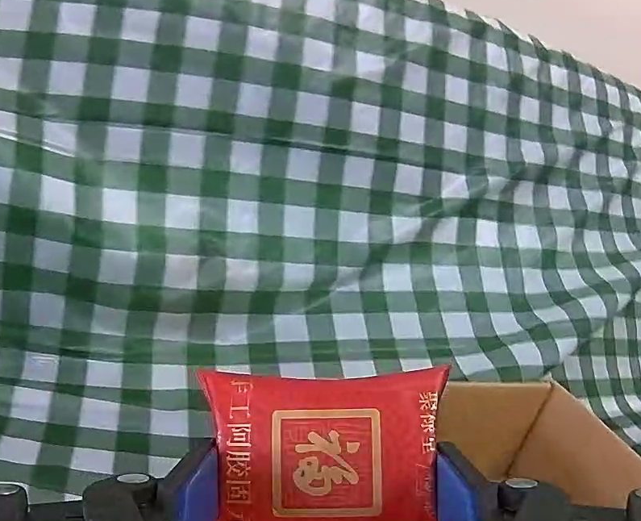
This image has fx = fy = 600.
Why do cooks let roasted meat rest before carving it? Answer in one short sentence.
Resting helps the meat keep its juices when it is cut.
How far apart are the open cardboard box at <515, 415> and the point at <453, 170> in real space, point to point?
That's roughly 0.318 m.
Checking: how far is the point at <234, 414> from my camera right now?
About 0.144 m.
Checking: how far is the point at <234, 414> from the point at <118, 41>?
approx 0.484 m
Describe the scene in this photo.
A gripper with blue pads and black parts is holding a shiny red packet with gold Chinese characters at the bottom of the view. Beside it is an open brown cardboard box. A wrinkled green and white checked cloth fills most of the background, with a plain pale surface in the top right corner.
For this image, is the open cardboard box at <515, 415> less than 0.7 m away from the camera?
Yes.
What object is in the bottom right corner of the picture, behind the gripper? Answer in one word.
Box
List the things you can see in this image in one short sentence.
A red packet, a cardboard box, a green and white checked cloth and a gripper with blue pads.
